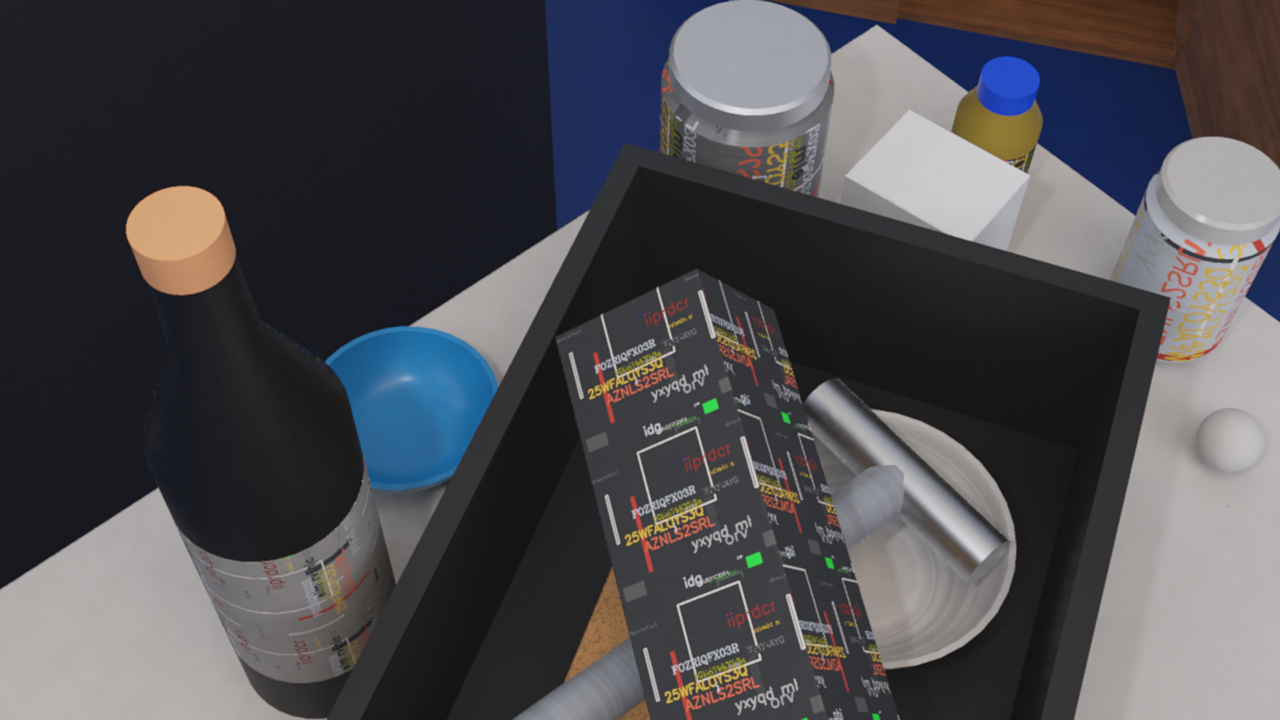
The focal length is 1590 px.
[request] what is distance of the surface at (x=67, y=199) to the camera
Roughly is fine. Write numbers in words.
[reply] One hundred eleven centimetres.
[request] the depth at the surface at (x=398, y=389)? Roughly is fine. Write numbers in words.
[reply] Eighty-one centimetres.
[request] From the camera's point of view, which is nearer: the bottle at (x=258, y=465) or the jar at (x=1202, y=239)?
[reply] The bottle.
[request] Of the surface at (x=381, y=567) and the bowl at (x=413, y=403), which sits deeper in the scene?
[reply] The bowl at (x=413, y=403).
